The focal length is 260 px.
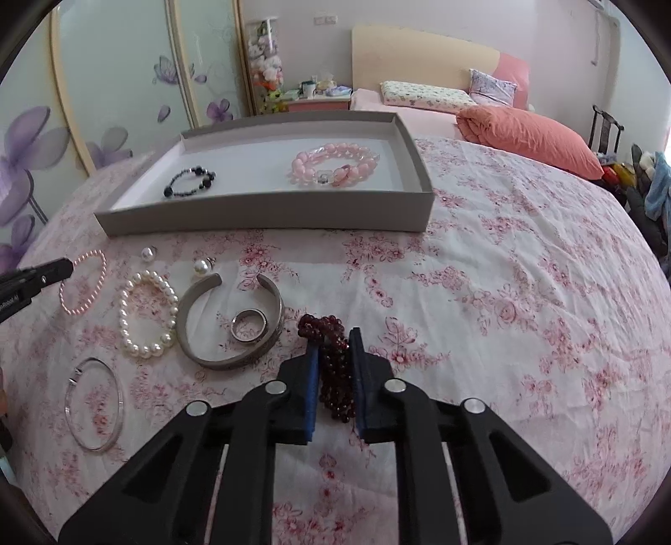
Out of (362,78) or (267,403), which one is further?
(362,78)

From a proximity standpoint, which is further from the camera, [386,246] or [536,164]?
[536,164]

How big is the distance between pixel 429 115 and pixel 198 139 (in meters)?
1.394

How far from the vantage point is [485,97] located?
1.364 metres

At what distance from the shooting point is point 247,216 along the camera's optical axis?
7.01 inches

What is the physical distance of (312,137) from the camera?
0.302 meters

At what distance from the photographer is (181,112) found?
107.7 centimetres

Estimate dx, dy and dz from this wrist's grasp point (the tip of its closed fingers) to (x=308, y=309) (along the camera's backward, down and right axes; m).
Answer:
(-0.015, -0.016, -0.016)

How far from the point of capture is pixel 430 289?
14.9 cm

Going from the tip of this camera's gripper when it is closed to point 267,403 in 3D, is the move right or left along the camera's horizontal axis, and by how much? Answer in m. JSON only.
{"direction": "left", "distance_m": 0.021}

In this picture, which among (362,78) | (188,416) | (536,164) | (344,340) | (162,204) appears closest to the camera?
(188,416)

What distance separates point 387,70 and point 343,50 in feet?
1.241

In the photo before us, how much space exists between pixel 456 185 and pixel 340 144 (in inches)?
5.14

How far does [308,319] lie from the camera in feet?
0.405

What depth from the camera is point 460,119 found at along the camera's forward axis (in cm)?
111.8

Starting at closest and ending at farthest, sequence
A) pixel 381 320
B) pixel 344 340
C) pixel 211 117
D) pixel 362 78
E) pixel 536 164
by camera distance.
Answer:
pixel 344 340 → pixel 381 320 → pixel 536 164 → pixel 211 117 → pixel 362 78

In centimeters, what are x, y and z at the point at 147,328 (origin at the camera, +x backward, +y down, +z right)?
(-13.6, 3.7, -12.5)

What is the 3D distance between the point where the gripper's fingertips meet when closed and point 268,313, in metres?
0.044

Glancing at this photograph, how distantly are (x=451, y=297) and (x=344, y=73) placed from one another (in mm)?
2146

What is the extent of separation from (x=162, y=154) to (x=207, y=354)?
1.034 ft

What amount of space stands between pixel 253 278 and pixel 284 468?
0.373 ft

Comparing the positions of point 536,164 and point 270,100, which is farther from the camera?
point 270,100

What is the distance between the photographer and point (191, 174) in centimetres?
26.4

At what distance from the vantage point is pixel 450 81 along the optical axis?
1453mm

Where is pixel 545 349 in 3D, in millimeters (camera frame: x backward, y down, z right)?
(-114, 48, 129)

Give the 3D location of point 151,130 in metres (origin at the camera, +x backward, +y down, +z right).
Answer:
(-0.892, -0.704, -0.912)

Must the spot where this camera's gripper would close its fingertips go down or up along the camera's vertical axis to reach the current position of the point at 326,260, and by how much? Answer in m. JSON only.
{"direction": "up", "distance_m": 0.044}
